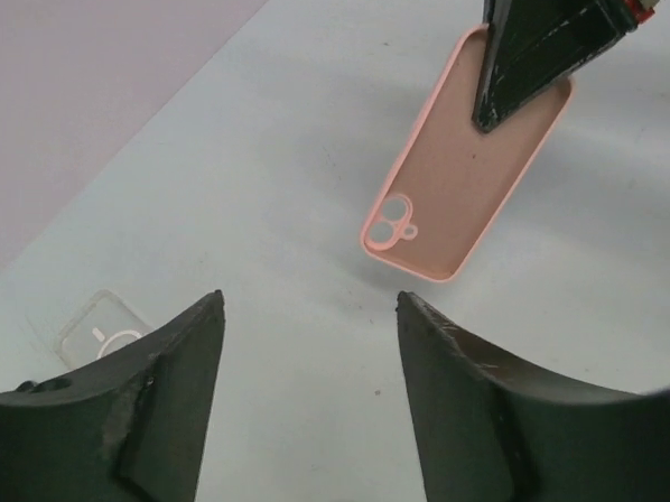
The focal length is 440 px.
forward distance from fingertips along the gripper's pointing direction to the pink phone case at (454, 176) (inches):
5.0
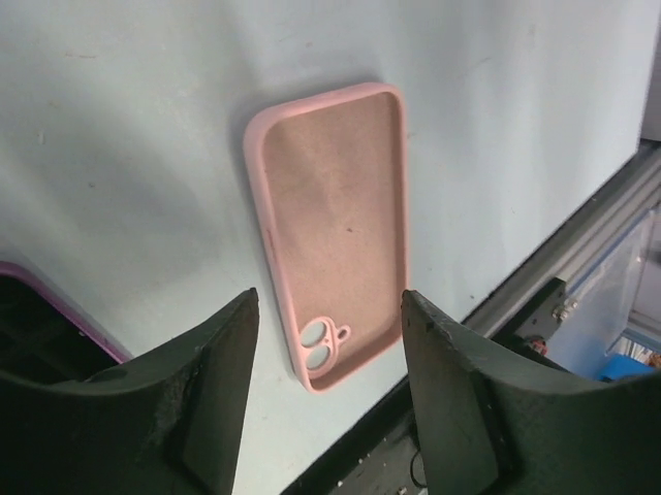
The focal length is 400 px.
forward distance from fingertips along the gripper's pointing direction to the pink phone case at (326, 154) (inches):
2.5
